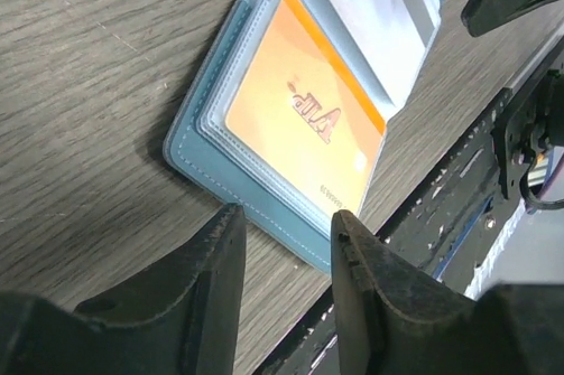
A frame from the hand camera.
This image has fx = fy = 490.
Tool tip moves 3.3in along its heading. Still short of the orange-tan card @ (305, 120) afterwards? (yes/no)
No
